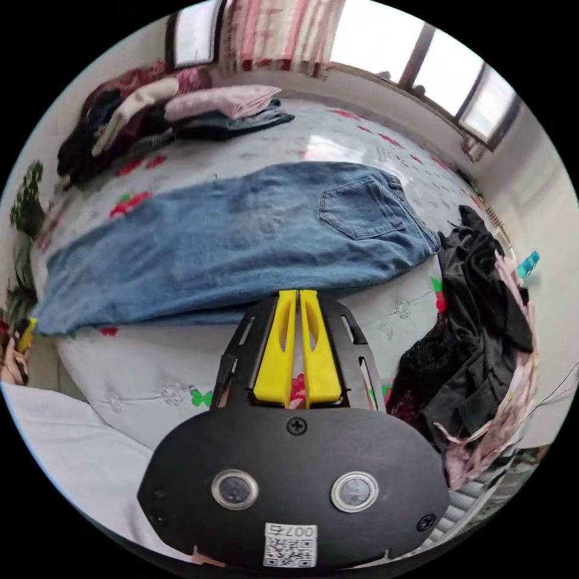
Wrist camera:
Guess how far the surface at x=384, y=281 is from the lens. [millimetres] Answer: 232
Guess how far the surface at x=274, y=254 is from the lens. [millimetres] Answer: 215
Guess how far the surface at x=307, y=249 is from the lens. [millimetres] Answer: 222
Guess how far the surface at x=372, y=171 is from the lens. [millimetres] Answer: 292
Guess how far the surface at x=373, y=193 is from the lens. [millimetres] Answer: 277
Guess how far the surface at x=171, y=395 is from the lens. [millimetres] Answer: 160
